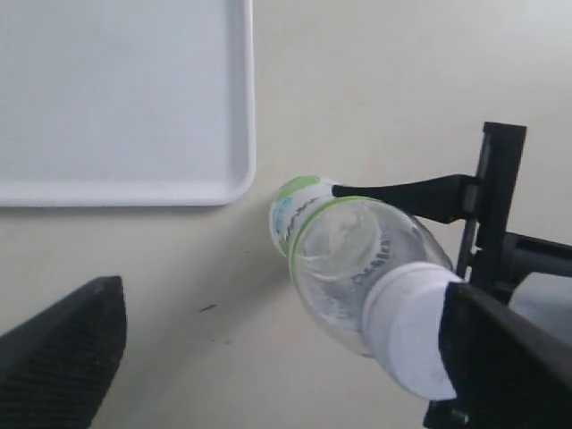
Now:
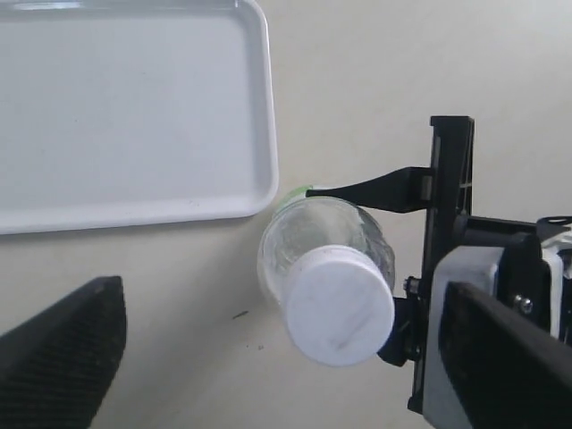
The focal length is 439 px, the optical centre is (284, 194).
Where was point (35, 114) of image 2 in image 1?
out of view
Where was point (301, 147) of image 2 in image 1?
[282, 135]
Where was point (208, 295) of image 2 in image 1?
[175, 286]
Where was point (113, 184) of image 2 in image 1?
[76, 163]
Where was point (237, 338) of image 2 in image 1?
[204, 332]
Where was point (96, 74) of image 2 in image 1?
[61, 41]
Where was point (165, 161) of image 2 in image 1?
[134, 141]
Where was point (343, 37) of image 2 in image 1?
[332, 20]
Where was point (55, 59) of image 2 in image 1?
[16, 21]
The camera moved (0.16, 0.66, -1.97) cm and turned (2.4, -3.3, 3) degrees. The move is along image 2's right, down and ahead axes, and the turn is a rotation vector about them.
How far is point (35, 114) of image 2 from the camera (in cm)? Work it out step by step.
Match in image 1: out of view, so can't triangulate
Estimated depth ≈ 37.1 cm
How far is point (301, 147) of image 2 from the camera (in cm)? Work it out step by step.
Match in image 1: (282, 135)
Lens distortion: small
Without the rotation = (282, 135) rotated by (-2.4, 3.3, -3) degrees = (305, 153)
Shift in y = 153 - 147 = 6 px, too small to triangulate
Estimated depth ≈ 38.9 cm
